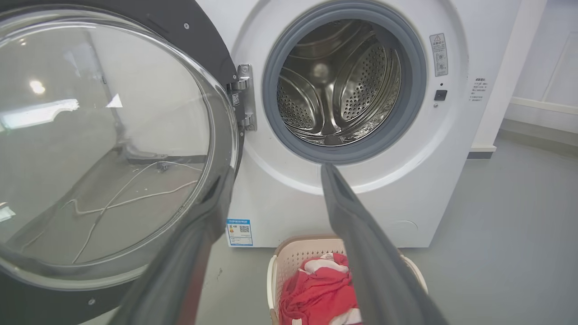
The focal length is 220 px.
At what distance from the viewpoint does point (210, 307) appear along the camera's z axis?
1.801 feet

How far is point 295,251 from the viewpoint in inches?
21.91

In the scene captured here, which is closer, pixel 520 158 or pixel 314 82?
pixel 314 82

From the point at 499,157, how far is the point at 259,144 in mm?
1374

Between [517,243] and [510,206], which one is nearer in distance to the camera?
[517,243]

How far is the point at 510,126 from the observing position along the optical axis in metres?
1.368

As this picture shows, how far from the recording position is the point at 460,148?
0.492 meters

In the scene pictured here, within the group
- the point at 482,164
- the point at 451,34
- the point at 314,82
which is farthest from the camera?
the point at 482,164

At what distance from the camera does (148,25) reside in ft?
0.861

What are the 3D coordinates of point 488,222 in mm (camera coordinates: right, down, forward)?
(723, 240, 759)

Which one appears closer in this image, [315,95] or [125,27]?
[125,27]

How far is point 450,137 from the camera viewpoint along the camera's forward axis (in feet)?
1.574

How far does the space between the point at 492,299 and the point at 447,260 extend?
0.438 ft

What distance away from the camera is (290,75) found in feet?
2.614

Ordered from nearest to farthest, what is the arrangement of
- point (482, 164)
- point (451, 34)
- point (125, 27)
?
point (125, 27) < point (451, 34) < point (482, 164)

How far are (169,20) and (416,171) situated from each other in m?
0.563

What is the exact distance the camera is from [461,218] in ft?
2.584

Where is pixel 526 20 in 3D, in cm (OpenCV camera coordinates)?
(100.1, -56.9, 84.5)

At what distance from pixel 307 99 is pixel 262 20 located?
1.462ft

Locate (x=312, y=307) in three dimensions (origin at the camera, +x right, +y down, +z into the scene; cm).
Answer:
(5.5, 32.8, 47.1)

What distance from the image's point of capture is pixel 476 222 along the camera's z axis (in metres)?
0.765

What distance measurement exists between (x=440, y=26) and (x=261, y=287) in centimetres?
72.3

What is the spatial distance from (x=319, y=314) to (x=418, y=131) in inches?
17.81
